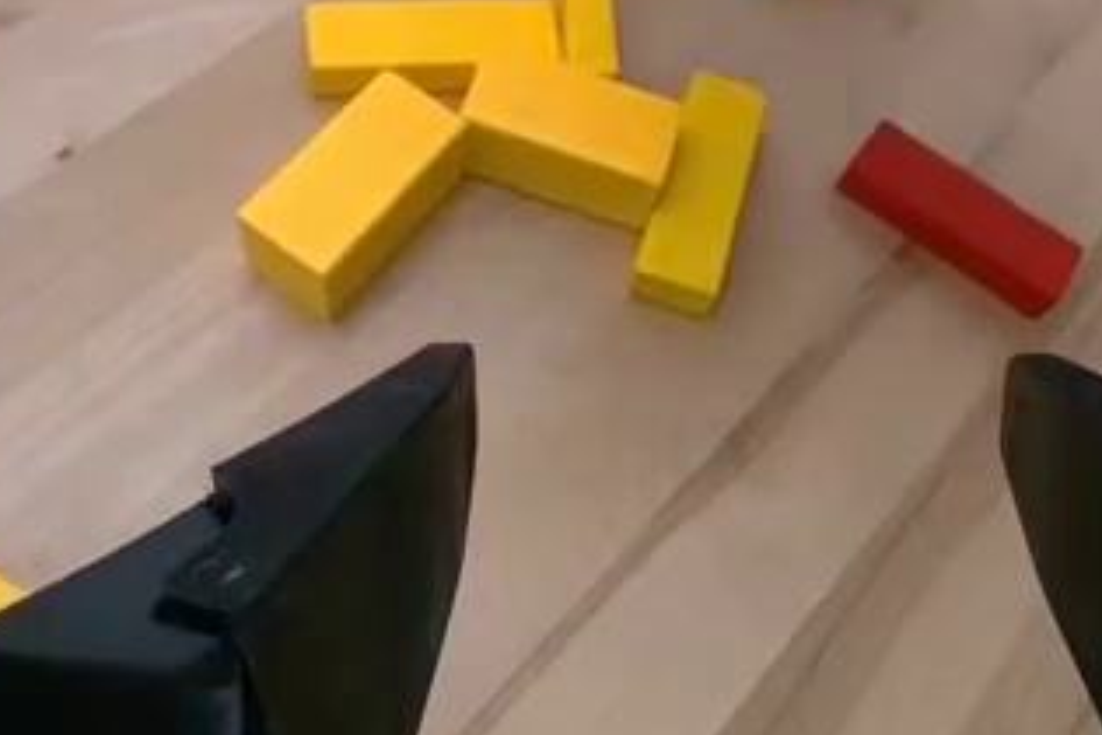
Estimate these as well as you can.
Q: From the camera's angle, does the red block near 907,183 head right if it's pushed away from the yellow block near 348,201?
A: yes
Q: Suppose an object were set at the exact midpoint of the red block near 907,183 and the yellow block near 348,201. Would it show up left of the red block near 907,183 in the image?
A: yes
